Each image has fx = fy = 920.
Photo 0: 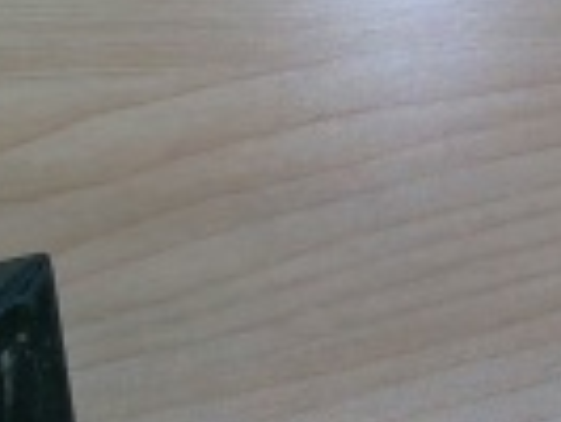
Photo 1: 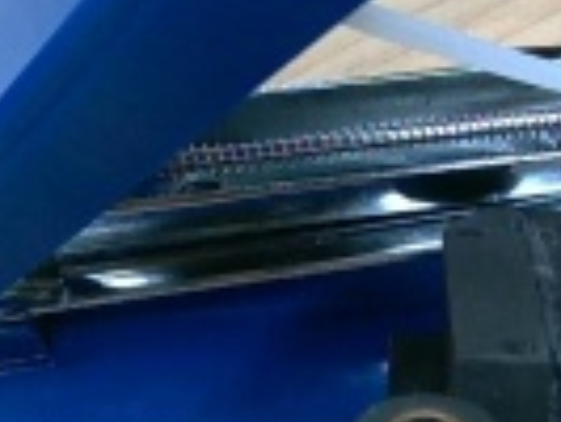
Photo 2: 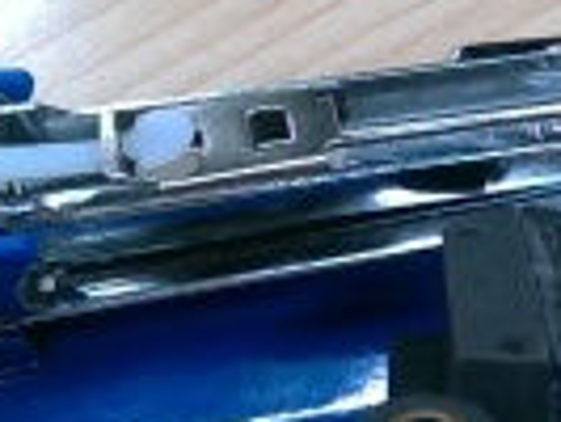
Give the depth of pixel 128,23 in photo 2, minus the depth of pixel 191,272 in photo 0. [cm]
2.6 cm.

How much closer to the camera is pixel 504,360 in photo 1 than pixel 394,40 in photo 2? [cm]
9.5 cm.

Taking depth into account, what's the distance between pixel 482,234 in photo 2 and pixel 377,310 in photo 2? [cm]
2.5 cm.

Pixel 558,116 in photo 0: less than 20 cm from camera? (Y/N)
Y.

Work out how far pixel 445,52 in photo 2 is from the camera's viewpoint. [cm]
15.7 cm.

